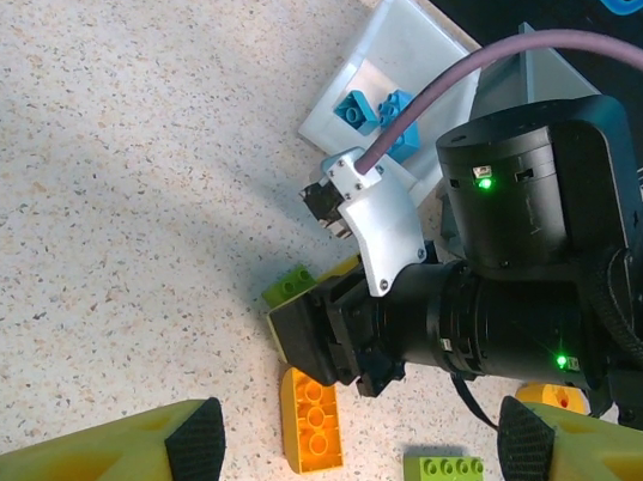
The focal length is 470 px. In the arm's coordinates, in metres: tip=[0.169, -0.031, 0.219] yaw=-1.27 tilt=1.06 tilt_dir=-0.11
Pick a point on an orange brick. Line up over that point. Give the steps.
Orange brick: pixel (311, 420)
Where the gripper would land: (134, 458)
Gap right in the picture: about 0.099 m
Gap up in the picture: about 0.027 m
Picture right, in the arm's axes = (cos(yaw), sin(yaw)) = (cos(-1.27), sin(-1.27)) = (0.296, -0.955)
Picture up, in the arm's axes = (-sin(yaw), cos(yaw)) = (0.955, 0.296)
Move = gap right * picture right + gap up * picture up = 0.099 * (0.296, -0.955) + 0.027 * (0.955, 0.296) = (0.055, -0.087) m
New position = tip + move = (0.169, -0.031) + (0.055, -0.087) = (0.224, -0.118) m
Length of the move = sqrt(0.055^2 + (-0.087)^2) = 0.103 m
Lined up before moving (within 0.02 m)? 0.103 >= 0.02, so no
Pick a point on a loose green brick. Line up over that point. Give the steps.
Loose green brick: pixel (444, 478)
Where the gripper would land: (134, 458)
Gap right in the picture: about 0.210 m
Gap up in the picture: about -0.005 m
Picture right, in the arm's axes = (cos(yaw), sin(yaw)) = (cos(-1.27), sin(-1.27)) = (0.296, -0.955)
Picture up, in the arm's axes = (-sin(yaw), cos(yaw)) = (0.955, 0.296)
Move = gap right * picture right + gap up * picture up = 0.210 * (0.296, -0.955) + (-0.005) * (0.955, 0.296) = (0.057, -0.202) m
New position = tip + move = (0.169, -0.031) + (0.057, -0.202) = (0.226, -0.233) m
Length of the move = sqrt(0.057^2 + (-0.202)^2) = 0.210 m
Lined up before moving (within 0.02 m)? 0.210 >= 0.02, so no
